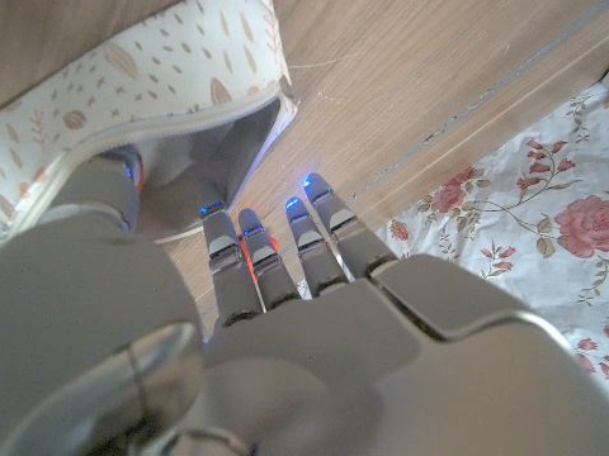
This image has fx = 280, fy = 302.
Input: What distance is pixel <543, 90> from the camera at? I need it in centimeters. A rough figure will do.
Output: 41 cm
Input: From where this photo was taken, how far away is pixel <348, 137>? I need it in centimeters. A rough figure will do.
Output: 27 cm
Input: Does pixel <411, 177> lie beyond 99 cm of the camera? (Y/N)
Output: N
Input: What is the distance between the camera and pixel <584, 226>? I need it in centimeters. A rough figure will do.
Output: 47 cm
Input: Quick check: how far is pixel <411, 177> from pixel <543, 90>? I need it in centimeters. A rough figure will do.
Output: 19 cm
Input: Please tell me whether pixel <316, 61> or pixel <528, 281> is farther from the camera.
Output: pixel <528, 281>
